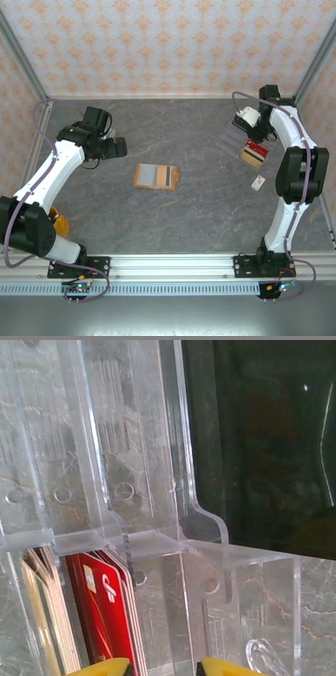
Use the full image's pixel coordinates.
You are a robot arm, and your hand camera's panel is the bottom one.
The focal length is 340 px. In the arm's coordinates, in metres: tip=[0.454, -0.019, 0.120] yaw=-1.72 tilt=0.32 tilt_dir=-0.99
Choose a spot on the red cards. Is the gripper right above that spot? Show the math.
Red cards: pixel (105, 636)
Going straight down, the gripper lands at: (149, 631)
Gap right in the image ≈ -0.013 m
Gap up in the image ≈ -0.011 m
Image right, in the arm's axes = (cos(yaw), sin(yaw)) = (cos(-1.72), sin(-1.72)) = (-0.149, -0.989)
Image up, in the arm's axes = (-sin(yaw), cos(yaw)) = (0.989, -0.149)
Move = gap right * image right + gap up * image up = -0.013 * (-0.149, -0.989) + (-0.011) * (0.989, -0.149) = (-0.009, 0.014) m
New position = tip + move = (0.454, -0.019) + (-0.009, 0.014) = (0.445, -0.005) m
Distance to move = sqrt((-0.009)^2 + 0.014^2) = 0.017 m
Lined up (within 0.02 m)? 0.017 < 0.02, so yes
